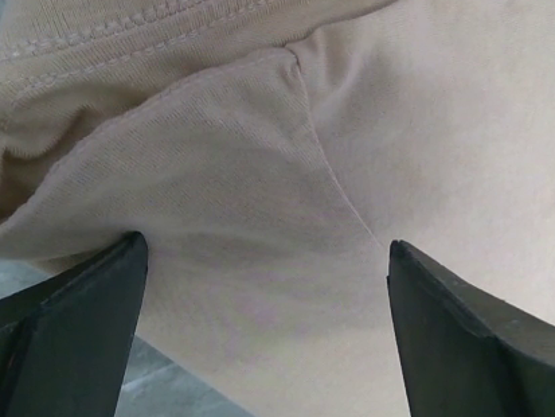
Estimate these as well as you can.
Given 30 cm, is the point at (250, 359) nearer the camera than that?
Yes
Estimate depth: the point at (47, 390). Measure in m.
0.093 m
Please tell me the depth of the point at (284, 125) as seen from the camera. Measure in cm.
14.1 cm
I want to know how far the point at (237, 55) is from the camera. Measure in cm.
13.6 cm
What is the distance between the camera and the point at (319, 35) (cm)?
13.7 cm
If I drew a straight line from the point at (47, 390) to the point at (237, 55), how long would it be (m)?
0.088 m
